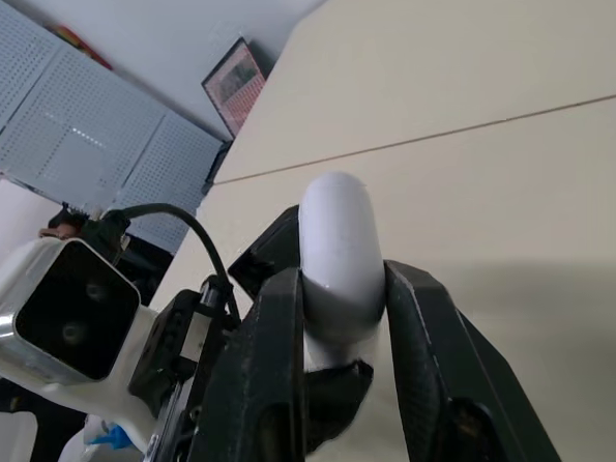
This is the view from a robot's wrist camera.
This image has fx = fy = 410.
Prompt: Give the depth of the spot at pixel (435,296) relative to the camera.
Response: Maybe 7.5cm.

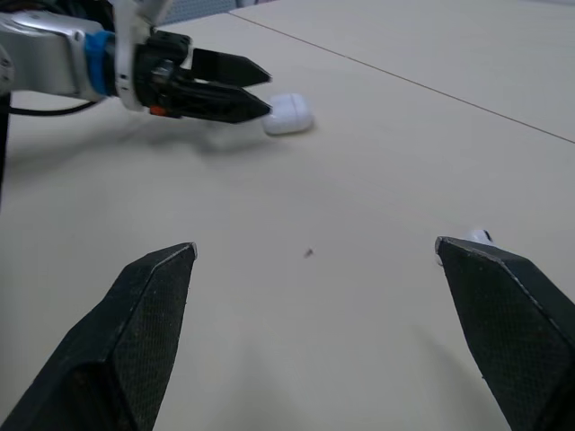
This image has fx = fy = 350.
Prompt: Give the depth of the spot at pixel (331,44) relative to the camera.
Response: Maybe 46.8cm.

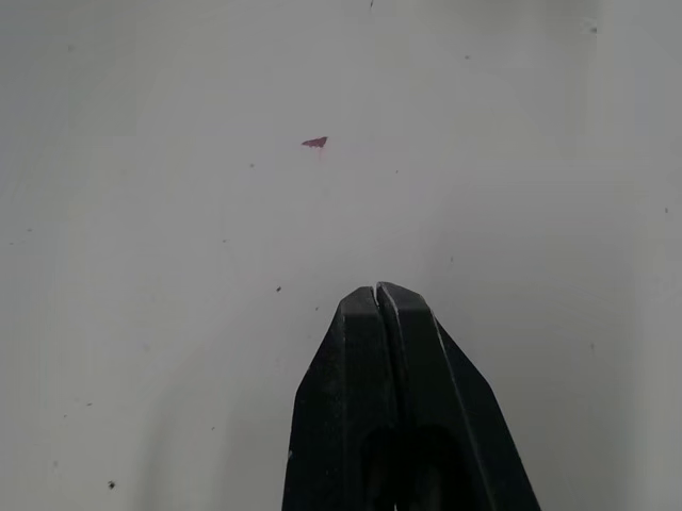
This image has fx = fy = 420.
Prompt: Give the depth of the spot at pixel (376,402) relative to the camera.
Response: Maybe 6.2cm.

